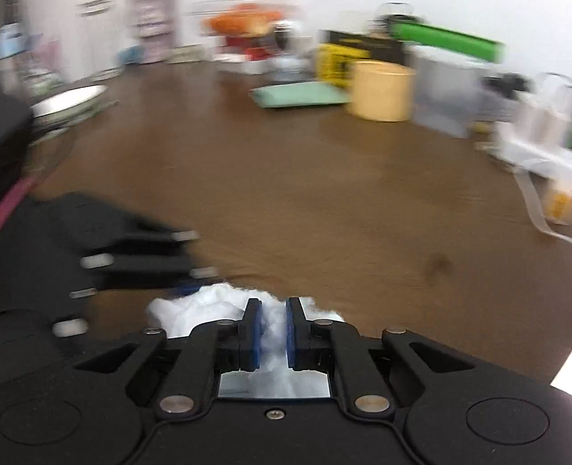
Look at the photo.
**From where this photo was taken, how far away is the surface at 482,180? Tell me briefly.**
Roughly 0.337 m from the viewpoint.

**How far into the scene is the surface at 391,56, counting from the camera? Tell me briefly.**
0.498 m, roughly.

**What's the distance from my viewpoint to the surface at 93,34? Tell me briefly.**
Somewhere near 0.694 m.

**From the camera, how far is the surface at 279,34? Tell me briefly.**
It's roughly 0.579 m from the lens.

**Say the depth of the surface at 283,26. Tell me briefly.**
That's 0.563 m.

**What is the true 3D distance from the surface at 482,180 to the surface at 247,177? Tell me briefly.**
Around 0.269 m, point to point.

